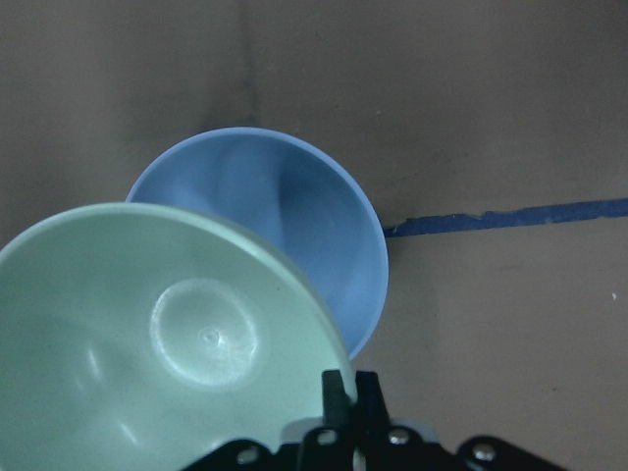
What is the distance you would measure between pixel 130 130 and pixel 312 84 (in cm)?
10.9

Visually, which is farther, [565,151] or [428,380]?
[428,380]

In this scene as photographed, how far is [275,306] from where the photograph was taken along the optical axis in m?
0.180

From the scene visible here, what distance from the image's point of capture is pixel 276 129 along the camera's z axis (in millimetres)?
254

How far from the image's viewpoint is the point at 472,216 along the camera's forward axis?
25.3 centimetres

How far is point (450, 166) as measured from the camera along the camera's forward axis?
0.247m

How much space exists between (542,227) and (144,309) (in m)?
0.208

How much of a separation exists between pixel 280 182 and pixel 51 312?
12.5 centimetres

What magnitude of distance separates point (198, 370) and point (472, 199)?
0.546ft

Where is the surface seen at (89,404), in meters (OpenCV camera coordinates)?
(-0.092, 0.069, 0.181)

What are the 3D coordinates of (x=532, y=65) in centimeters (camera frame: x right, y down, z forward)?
(10.8, -8.5, 23.1)

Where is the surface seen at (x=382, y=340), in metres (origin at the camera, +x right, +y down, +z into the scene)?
(0.038, 0.066, 0.276)

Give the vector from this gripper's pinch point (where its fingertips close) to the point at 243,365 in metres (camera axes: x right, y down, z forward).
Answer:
(-0.043, -0.003, 0.034)

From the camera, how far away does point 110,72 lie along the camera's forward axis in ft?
0.840

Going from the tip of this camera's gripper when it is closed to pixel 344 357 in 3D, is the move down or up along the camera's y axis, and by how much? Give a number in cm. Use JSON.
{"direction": "up", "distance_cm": 2.0}

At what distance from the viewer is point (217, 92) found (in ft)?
0.827

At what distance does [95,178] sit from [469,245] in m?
0.223

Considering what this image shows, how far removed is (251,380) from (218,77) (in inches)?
6.36

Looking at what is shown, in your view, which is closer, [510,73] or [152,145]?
[510,73]

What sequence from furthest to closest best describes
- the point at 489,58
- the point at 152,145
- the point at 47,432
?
the point at 152,145 → the point at 489,58 → the point at 47,432

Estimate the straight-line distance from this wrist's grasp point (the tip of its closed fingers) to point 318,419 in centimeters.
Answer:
2.6

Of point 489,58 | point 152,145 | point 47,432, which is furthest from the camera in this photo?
point 152,145

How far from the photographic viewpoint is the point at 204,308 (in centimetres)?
19.1

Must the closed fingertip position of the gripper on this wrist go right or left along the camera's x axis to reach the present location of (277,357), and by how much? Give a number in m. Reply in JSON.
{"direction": "left", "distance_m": 0.028}

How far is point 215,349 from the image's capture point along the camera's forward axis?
0.195m

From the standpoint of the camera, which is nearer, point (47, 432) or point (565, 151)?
point (47, 432)

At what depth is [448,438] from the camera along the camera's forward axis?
0.288 meters
